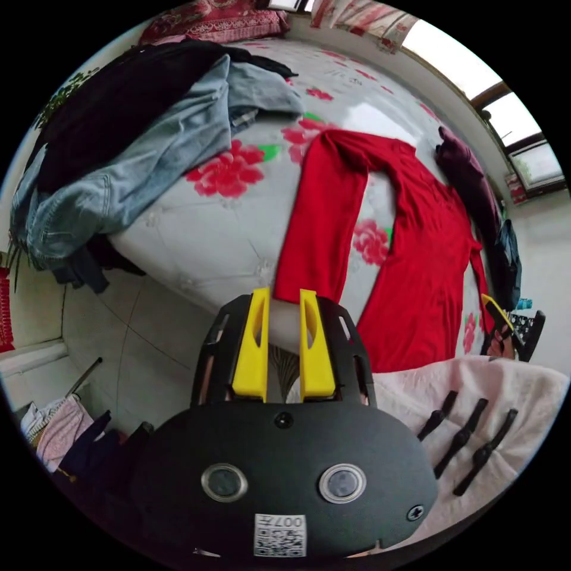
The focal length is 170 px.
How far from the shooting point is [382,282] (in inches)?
9.75

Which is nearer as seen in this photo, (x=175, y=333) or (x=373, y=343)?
(x=373, y=343)

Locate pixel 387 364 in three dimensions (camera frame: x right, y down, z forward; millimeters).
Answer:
(173, 130, 246)

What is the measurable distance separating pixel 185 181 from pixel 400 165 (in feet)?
1.49

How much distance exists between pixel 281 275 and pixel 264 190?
5.29 inches

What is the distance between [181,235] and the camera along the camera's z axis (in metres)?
0.20

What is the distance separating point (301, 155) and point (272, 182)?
0.09 meters

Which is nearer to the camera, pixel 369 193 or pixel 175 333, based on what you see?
pixel 369 193

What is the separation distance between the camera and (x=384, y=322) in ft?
0.81

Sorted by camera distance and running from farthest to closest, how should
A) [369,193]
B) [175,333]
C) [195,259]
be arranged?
[175,333] → [369,193] → [195,259]

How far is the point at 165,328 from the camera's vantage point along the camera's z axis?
0.87 m

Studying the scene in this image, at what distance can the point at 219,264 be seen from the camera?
21.0 cm

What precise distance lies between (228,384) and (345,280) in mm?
214

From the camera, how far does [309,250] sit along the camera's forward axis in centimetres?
22.5

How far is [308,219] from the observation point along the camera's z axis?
22.9cm

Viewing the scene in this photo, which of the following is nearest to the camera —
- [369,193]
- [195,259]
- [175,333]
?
[195,259]

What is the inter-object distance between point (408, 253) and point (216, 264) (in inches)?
12.86

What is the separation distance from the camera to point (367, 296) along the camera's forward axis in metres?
0.24

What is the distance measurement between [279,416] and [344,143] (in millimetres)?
403

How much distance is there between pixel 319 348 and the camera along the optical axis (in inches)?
3.07

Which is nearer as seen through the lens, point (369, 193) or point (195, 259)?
point (195, 259)

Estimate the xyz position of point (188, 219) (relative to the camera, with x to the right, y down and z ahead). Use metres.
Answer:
(-0.143, -0.101, 0.203)

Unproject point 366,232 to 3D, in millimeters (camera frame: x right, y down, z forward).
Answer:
(130, -95, 251)
